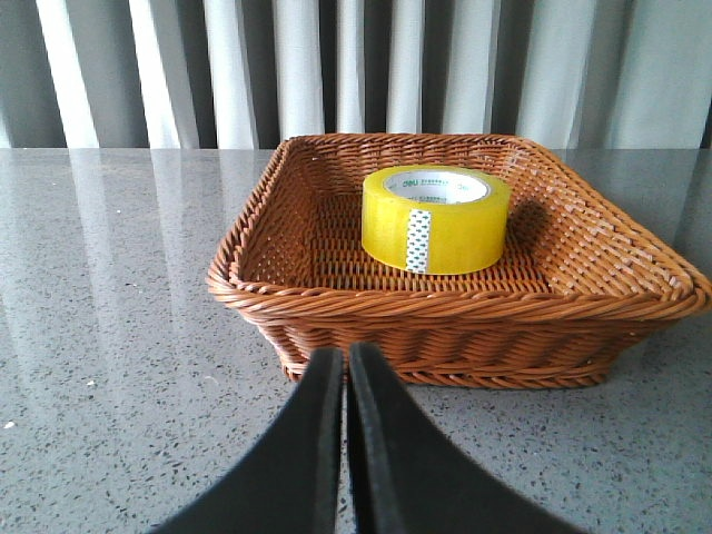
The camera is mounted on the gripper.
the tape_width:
10.6 cm
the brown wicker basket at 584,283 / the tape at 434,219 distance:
10.3 cm
